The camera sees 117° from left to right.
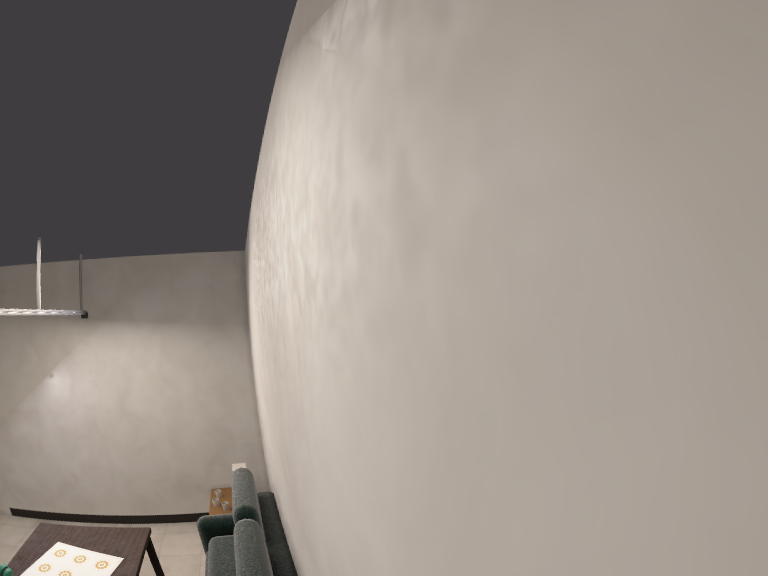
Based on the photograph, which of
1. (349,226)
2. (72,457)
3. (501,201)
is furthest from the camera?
(72,457)

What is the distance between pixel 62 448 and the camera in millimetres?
2804

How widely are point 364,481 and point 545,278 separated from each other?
0.929ft

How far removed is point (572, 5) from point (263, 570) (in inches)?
79.96

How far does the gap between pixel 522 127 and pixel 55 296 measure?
14.835 ft

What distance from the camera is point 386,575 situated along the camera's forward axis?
0.928 feet

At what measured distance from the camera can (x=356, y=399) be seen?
32.5 cm

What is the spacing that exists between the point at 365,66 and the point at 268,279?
0.910 meters

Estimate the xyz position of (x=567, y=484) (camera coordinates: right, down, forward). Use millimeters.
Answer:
(63, 68, 107)

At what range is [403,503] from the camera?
239 mm

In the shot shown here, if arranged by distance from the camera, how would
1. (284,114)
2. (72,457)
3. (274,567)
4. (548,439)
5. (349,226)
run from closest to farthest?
(548,439) < (349,226) < (284,114) < (274,567) < (72,457)

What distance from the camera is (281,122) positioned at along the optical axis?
751 millimetres

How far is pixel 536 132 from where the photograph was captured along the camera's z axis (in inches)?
4.54

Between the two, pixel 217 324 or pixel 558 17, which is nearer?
pixel 558 17

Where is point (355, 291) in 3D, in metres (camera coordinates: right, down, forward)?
(-0.023, 0.003, 0.309)

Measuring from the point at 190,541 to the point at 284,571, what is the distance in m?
2.140

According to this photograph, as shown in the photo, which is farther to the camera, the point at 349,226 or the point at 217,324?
the point at 217,324

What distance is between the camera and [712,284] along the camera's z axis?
0.211 ft

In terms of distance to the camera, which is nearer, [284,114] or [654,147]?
[654,147]

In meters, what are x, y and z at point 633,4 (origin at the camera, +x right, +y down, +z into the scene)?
(0.071, -0.080, 0.068)

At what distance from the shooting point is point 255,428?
12.124ft

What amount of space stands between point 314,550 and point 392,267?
33.45 inches

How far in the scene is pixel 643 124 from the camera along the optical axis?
0.253 feet
